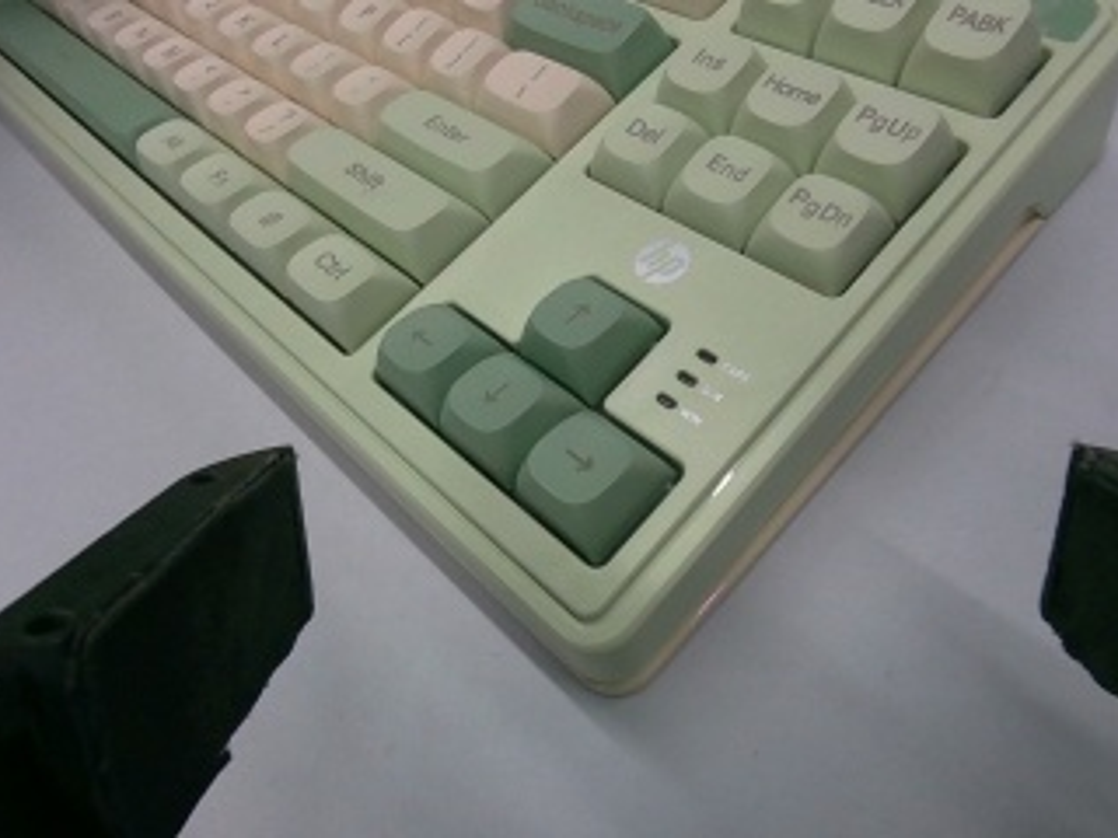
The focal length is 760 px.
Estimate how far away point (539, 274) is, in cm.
13.8
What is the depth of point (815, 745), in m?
0.110
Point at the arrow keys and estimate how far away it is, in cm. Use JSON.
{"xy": [518, 396], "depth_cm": 11.7}
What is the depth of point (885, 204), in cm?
12.5
